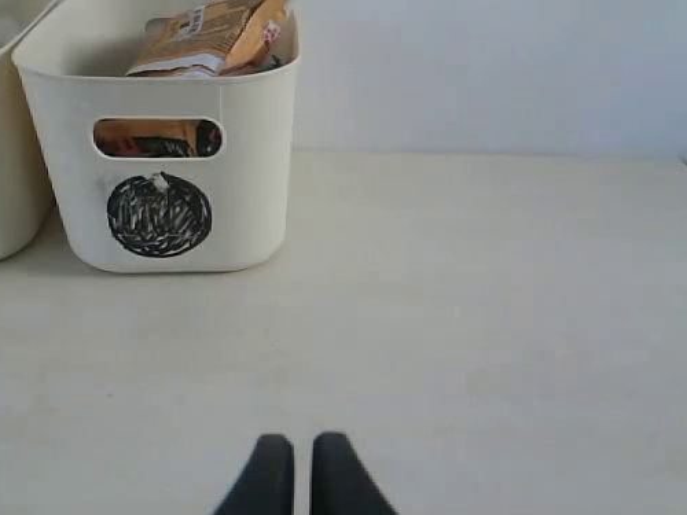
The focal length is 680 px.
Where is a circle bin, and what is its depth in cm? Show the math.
Position in the image: (246, 164)
Endpoints: (39, 135), (291, 135)
Apparent size = 291 − 39 = 252 px
Physical size ≈ 15.8 cm
Depth = focal length × physical size ÷ apparent size = 680 × 15.8 ÷ 252 = 42.6 cm
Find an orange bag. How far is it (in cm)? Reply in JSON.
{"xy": [210, 32], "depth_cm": 49.3}
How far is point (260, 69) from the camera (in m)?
0.484
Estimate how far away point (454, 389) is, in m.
0.395
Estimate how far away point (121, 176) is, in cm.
42.6
